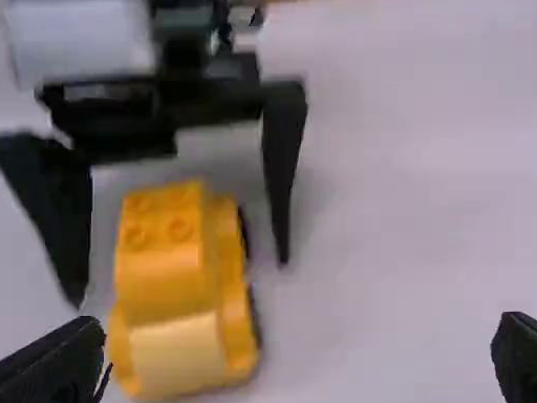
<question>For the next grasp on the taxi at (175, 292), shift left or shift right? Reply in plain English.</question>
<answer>To reach the taxi at (175, 292), the hand has to go left.</answer>
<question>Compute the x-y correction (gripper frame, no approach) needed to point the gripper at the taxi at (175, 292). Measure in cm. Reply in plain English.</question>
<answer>To center the taxi at (175, 292) on the tool axis, the gripper moves 4.6 centimetres to the left and 2.7 centimetres down.</answer>
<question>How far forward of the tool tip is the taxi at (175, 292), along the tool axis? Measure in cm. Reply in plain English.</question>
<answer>The forward distance from the fingertips along the gripper's axis to the taxi at (175, 292) is 4.8 centimetres.</answer>
